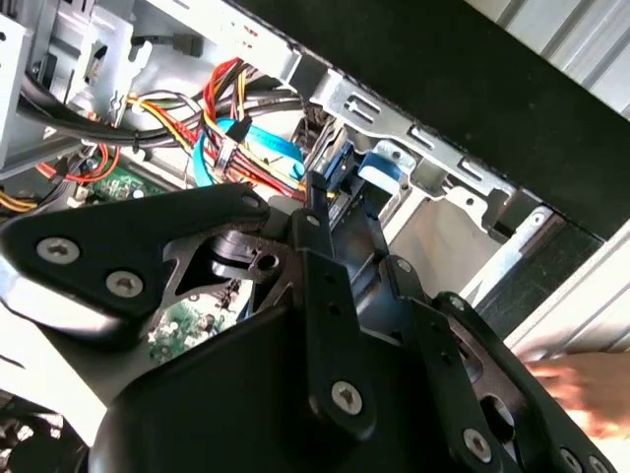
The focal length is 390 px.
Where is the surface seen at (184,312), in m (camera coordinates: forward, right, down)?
(0.364, -0.121, 0.073)

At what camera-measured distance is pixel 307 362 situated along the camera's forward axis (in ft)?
0.221

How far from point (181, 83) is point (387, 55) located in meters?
0.217

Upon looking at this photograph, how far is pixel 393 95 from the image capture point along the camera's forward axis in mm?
125

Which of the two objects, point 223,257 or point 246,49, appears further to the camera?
point 246,49

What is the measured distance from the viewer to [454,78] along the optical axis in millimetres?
123

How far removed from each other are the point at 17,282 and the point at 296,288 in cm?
5.2

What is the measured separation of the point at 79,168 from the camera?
0.300 metres

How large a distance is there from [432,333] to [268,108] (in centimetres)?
17.5

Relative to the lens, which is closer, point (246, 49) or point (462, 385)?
point (462, 385)

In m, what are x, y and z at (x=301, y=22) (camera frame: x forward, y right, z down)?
(0.118, -0.004, -0.065)

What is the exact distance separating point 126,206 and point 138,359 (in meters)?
0.033

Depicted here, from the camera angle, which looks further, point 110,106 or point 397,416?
point 110,106

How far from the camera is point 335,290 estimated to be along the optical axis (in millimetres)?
89

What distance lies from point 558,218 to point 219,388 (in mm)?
138

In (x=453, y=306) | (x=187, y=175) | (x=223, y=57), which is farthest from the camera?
(x=187, y=175)

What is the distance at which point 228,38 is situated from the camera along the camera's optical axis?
126mm

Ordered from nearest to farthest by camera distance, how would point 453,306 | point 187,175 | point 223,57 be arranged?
1. point 453,306
2. point 223,57
3. point 187,175

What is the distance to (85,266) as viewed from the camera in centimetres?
6.7

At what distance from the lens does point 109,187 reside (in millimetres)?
313

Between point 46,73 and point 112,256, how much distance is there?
11.27 inches

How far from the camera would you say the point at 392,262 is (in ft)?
0.404

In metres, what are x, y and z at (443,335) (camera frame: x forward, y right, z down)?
(0.093, 0.031, 0.024)
